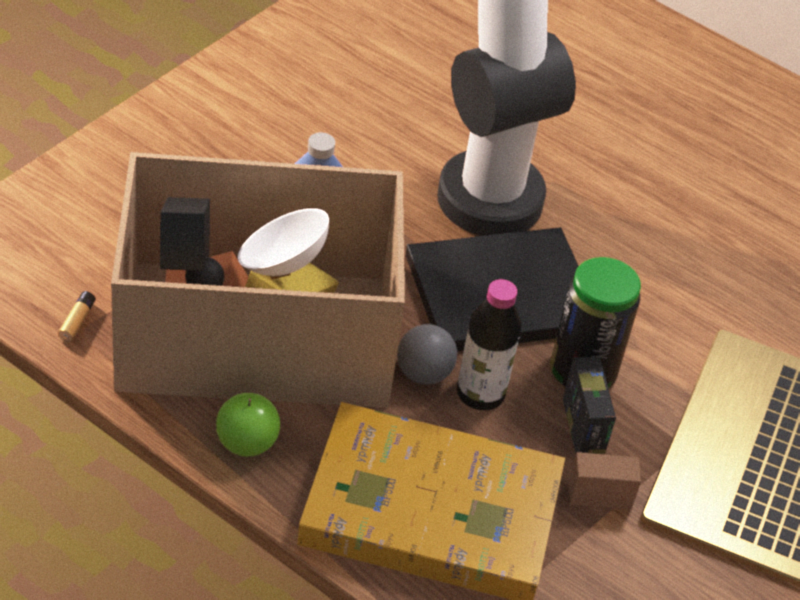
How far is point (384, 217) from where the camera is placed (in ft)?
6.373

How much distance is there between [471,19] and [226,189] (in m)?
0.621

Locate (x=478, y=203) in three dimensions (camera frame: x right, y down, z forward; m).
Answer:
(0.095, -0.117, 2.077)

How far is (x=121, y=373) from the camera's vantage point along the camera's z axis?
1.839m

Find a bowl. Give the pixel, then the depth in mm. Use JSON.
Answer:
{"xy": [285, 243], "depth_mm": 1870}

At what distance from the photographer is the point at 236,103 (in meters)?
2.211

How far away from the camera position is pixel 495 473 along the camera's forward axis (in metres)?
1.793

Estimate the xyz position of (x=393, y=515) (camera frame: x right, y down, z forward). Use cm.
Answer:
(-0.7, 21.9, 174.2)

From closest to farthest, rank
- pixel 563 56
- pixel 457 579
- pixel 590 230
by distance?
pixel 457 579, pixel 563 56, pixel 590 230

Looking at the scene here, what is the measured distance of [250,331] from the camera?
179.3 centimetres

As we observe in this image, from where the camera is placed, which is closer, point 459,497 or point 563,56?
point 459,497

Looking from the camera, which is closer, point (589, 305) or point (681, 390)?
point (589, 305)

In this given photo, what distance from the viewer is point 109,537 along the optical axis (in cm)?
246.8

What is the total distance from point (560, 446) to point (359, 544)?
0.910 ft

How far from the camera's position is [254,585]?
7.997 ft

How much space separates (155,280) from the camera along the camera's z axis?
1.977 m

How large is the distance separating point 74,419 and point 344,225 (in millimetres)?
832

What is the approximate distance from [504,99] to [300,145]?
13.32 inches
